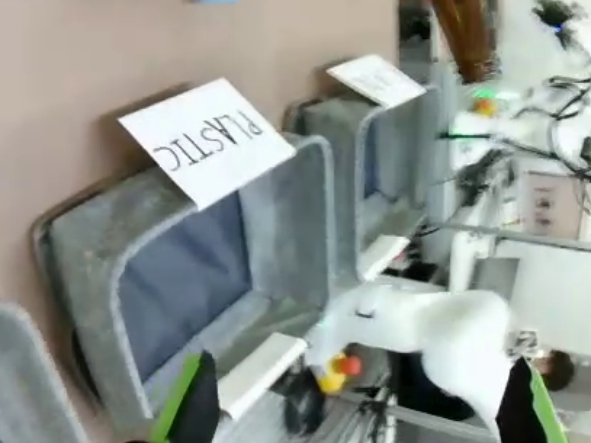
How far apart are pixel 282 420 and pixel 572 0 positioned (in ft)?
9.497

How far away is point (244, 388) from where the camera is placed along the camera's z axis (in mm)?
499

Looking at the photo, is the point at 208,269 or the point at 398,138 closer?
the point at 208,269

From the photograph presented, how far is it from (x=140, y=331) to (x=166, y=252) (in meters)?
0.079

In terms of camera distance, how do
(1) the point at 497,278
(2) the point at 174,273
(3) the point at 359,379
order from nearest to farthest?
(2) the point at 174,273 → (3) the point at 359,379 → (1) the point at 497,278

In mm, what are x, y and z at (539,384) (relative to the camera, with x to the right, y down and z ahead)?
(62, 41, 119)

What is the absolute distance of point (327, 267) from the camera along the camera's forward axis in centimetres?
58.4

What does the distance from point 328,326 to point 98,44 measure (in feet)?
2.149

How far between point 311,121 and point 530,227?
2.497 m

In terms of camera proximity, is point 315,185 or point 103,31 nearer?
point 103,31

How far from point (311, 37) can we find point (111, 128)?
1.082 ft

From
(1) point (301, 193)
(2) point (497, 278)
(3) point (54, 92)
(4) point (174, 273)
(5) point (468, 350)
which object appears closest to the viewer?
(3) point (54, 92)

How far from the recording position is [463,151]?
5.974 feet

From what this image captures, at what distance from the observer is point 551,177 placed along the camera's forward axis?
2.575 m

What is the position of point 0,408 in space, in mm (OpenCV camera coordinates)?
(-222, 136, 333)

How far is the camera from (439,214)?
1.920 m

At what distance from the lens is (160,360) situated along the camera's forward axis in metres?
0.498

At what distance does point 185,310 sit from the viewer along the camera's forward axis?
0.521 m

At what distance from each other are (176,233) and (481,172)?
1896 millimetres

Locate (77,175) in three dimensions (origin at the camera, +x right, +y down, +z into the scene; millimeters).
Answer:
(-173, -38, 395)

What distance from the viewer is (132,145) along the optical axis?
0.439 m

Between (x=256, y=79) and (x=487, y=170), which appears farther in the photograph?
(x=487, y=170)

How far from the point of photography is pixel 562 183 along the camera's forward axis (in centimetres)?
254.8
